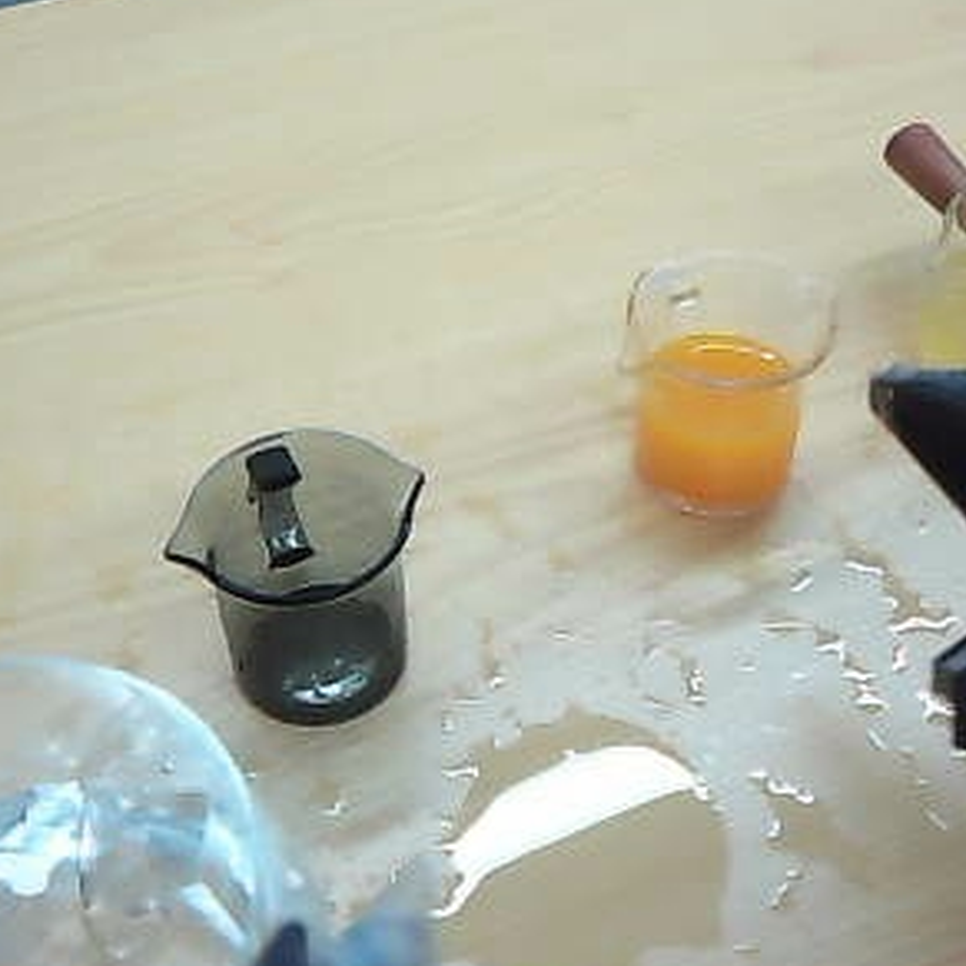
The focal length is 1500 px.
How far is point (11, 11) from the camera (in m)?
0.686
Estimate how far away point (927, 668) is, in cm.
42.2
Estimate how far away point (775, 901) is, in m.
0.374
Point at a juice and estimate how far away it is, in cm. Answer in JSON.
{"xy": [718, 413], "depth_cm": 43.8}
